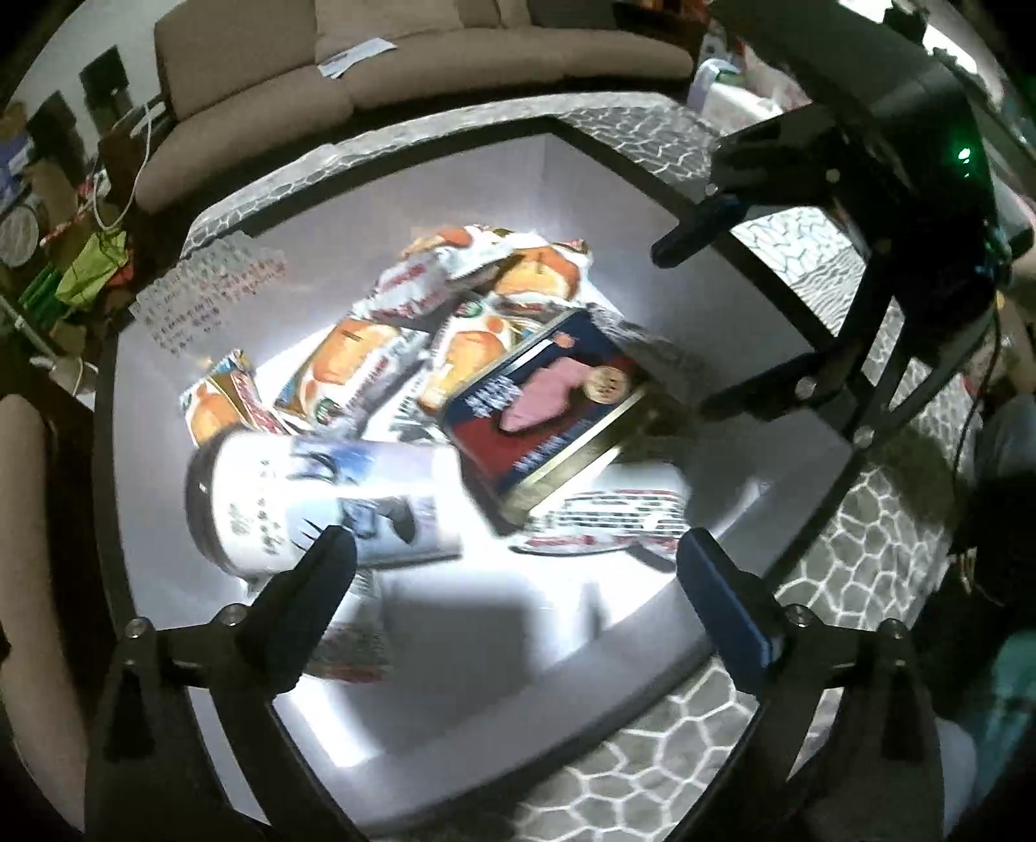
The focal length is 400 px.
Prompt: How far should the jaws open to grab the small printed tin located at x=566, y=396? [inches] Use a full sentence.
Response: From the image, the width of the small printed tin located at x=566, y=396 is estimated at 3.3 inches.

